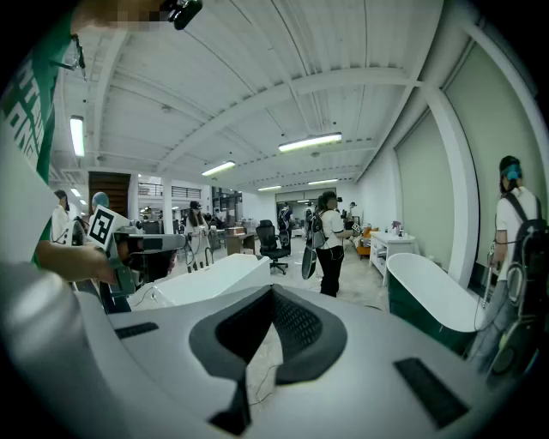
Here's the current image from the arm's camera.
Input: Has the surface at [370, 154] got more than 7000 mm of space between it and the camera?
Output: No.
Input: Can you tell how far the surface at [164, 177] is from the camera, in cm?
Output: 317.4 cm.
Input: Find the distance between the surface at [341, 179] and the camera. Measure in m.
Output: 4.805 m.
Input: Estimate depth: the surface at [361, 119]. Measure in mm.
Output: 1720 mm.
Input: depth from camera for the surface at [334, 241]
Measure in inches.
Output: 56.2 in.
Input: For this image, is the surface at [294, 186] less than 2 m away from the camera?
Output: No.
